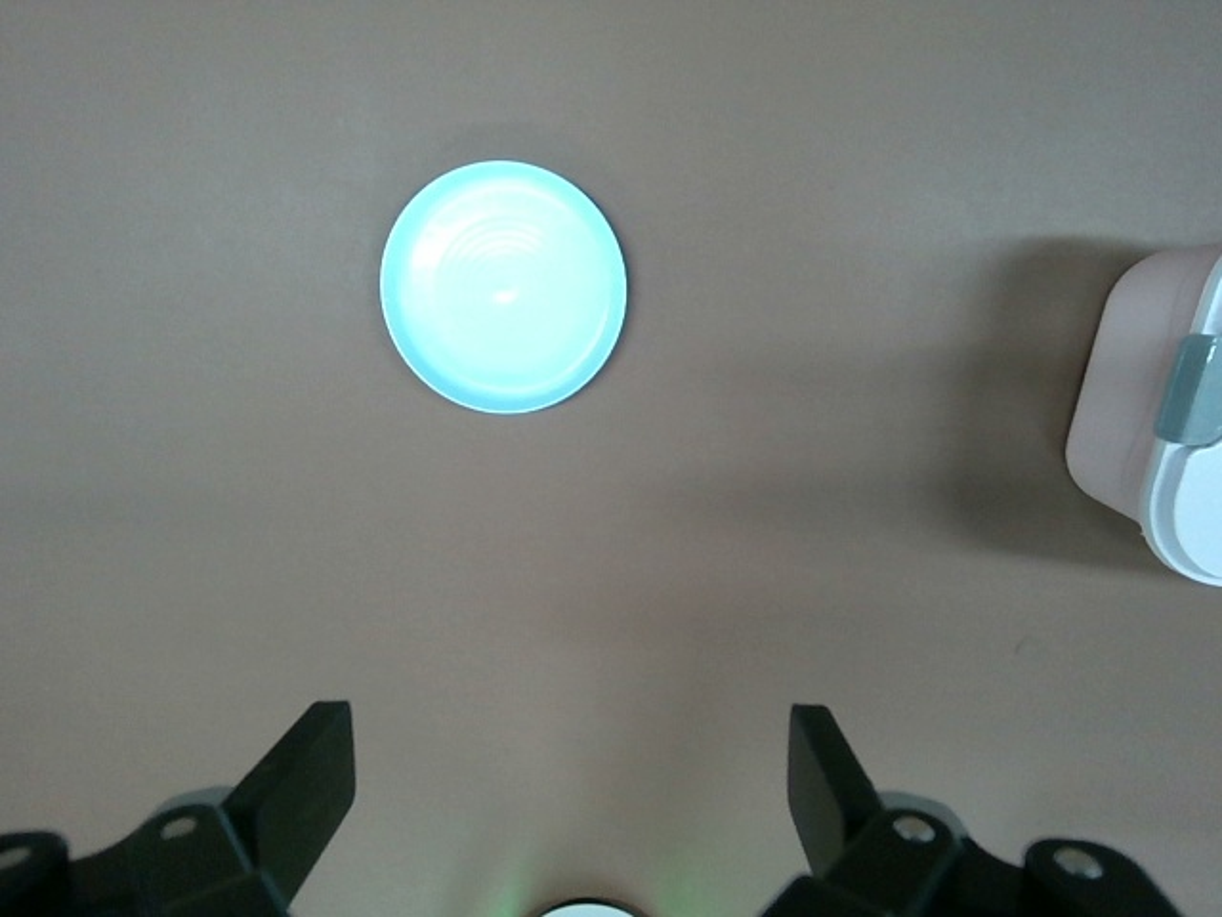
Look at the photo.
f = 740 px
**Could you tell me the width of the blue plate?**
around 18.7 cm

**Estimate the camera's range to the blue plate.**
around 56.7 cm

